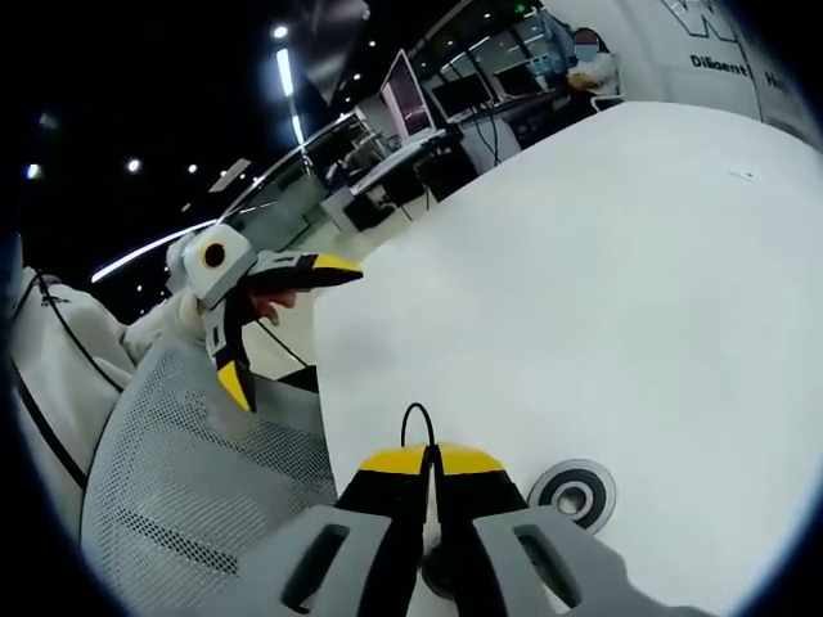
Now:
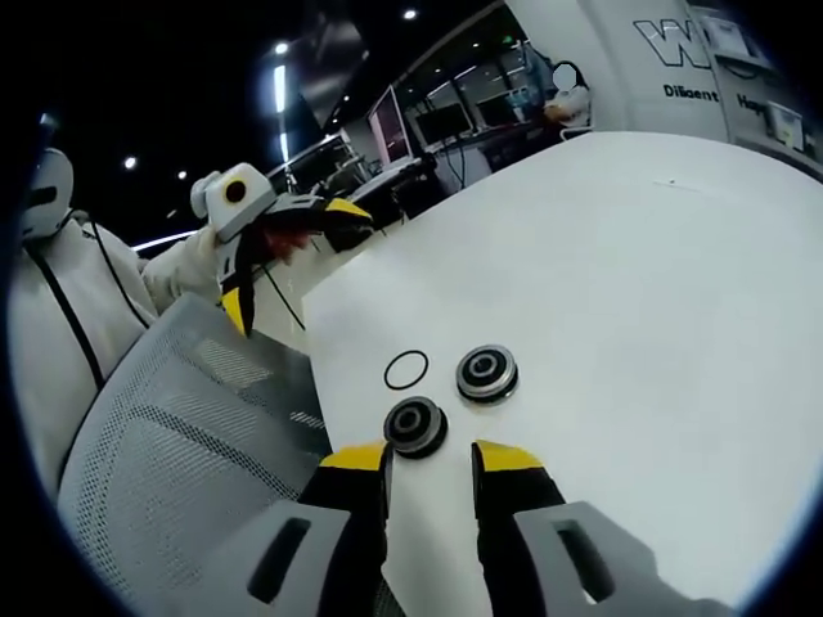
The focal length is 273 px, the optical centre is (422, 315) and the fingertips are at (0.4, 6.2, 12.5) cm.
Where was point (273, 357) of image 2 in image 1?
[270, 405]
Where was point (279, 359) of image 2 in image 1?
[277, 407]
